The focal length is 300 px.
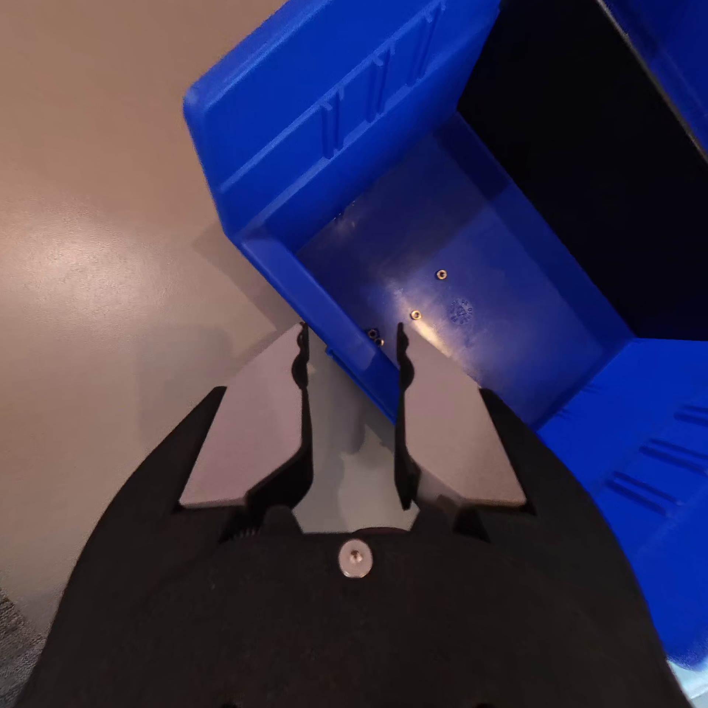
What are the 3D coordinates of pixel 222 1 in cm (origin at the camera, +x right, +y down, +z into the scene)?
(-7.2, -19.4, 16.4)

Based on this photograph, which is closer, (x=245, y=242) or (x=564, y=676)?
(x=564, y=676)

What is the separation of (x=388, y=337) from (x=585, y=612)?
144mm

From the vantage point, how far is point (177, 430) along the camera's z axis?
3.04 inches

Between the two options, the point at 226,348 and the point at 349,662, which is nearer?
the point at 349,662

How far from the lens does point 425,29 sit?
0.105 m

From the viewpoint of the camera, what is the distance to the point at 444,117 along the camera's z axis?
0.171 metres

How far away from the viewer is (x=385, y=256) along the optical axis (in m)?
0.177

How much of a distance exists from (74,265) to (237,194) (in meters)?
0.127

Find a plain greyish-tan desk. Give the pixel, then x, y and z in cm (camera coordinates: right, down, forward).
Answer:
(96, 229), at (-14.1, -6.8, 16.3)

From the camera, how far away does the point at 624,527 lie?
0.125 m

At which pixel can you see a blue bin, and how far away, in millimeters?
(291, 126), 97 millimeters

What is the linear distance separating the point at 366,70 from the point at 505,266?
5.09 inches

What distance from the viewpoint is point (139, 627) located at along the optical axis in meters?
0.042

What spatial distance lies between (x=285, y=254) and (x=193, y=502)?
0.097m

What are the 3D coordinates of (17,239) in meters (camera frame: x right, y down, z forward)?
(-0.180, -0.061, 0.159)

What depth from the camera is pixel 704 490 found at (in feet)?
0.383

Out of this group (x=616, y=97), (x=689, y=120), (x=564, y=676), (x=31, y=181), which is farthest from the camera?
(x=689, y=120)

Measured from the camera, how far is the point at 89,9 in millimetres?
157
